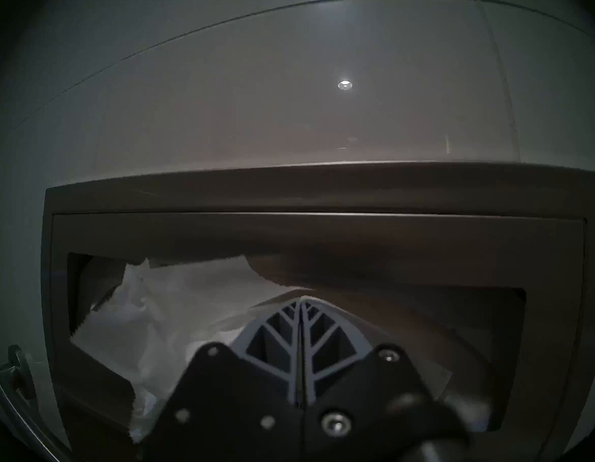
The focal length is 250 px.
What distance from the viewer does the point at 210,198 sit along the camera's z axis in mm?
148

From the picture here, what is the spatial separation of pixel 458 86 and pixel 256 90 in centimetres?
11.9

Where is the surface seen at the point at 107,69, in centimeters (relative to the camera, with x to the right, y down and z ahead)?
(-18.6, -15.8, 20.1)

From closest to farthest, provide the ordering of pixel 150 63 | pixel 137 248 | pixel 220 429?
pixel 220 429 < pixel 137 248 < pixel 150 63

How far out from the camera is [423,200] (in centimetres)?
11.5

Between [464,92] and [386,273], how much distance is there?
0.106m

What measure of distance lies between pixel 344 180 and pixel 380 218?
2.7 centimetres

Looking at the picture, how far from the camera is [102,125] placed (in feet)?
0.631

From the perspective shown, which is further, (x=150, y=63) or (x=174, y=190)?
(x=150, y=63)

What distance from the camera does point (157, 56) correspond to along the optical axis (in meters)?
0.181

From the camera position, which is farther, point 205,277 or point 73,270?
point 73,270

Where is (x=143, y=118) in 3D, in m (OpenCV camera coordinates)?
(-0.119, -0.087, 0.177)

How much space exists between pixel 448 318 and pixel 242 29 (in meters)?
0.232

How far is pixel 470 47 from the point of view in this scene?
4.61 inches

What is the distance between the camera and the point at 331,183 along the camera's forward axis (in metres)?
0.128

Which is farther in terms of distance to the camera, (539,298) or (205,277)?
(205,277)

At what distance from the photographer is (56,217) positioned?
194 mm

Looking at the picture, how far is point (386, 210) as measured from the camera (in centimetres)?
11.9

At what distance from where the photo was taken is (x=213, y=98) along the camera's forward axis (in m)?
0.160

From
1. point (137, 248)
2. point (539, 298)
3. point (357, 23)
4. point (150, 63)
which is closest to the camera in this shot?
point (539, 298)

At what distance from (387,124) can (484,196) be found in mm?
61

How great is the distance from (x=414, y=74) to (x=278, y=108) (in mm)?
80

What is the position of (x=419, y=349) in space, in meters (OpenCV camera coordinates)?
(0.071, 0.069, 0.134)
